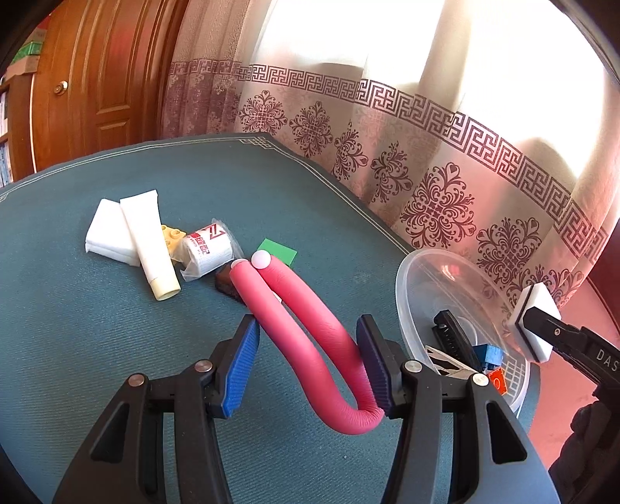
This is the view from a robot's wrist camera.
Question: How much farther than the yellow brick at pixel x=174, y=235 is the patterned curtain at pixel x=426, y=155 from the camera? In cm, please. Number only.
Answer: 10

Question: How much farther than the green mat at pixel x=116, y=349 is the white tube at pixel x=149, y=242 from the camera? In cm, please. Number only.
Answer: 4

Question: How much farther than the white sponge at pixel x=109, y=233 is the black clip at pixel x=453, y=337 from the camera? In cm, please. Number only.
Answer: 4

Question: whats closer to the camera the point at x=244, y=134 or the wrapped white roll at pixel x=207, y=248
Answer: wrapped white roll at pixel x=207, y=248

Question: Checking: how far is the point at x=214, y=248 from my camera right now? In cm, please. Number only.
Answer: 18

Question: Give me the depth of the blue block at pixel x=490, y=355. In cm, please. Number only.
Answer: 17

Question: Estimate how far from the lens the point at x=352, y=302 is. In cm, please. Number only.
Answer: 23

